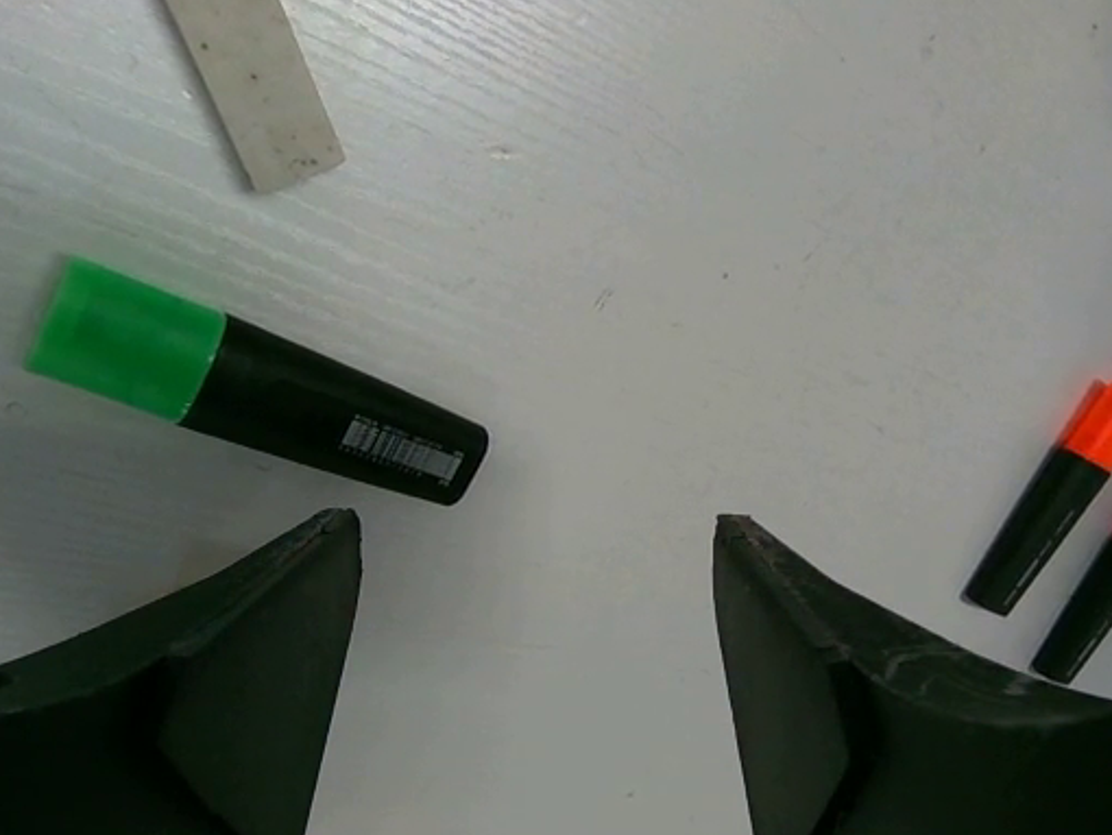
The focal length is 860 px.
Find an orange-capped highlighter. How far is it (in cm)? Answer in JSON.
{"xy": [1110, 417], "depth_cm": 33.6}
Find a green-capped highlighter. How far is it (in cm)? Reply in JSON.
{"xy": [179, 360], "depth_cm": 18.2}
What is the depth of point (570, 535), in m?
0.262
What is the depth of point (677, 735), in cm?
31.8
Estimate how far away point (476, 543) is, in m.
0.249
